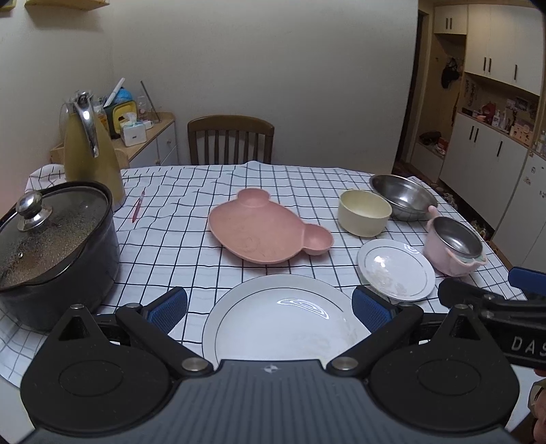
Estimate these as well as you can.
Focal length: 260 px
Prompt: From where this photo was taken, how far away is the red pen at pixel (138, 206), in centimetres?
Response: 53.0 centimetres

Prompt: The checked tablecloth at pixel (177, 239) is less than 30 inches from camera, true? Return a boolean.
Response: true

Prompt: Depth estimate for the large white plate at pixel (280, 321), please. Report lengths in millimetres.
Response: 321 millimetres

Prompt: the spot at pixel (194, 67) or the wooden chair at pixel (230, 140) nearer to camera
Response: the spot at pixel (194, 67)

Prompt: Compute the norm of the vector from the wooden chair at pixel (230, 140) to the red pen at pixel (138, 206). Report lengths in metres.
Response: 0.855 metres

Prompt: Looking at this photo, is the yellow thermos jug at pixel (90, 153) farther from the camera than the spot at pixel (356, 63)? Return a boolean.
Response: false

